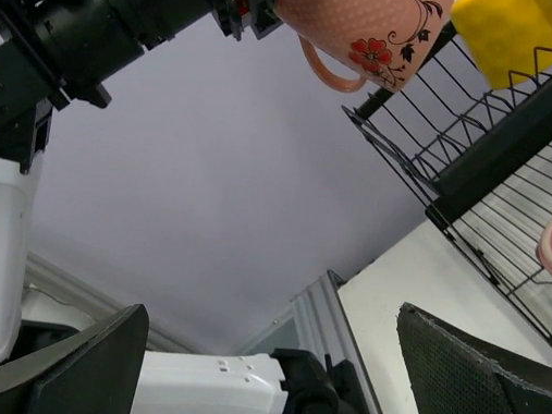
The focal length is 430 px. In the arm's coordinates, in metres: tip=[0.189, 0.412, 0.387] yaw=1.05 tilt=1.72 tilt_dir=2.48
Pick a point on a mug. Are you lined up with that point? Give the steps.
Mug: pixel (380, 31)
Going straight down, the gripper lands: below the picture
Offset right in the picture ≈ 0.085 m
Offset up in the picture ≈ 0.190 m
Picture right, in the arm's axes = (cos(yaw), sin(yaw)) = (cos(1.05), sin(1.05)) = (0.498, 0.867)
Picture up, in the arm's axes = (-sin(yaw), cos(yaw)) = (-0.867, 0.498)
Move = offset right * picture right + offset up * picture up = 0.085 * (0.498, 0.867) + 0.190 * (-0.867, 0.498) = (-0.122, 0.168) m
New position = tip + move = (0.189, 0.412) + (-0.122, 0.168) = (0.067, 0.580) m
Length of the move = sqrt((-0.122)^2 + 0.168^2) = 0.208 m
Lined up (within 0.02 m)? 0.208 >= 0.02, so no
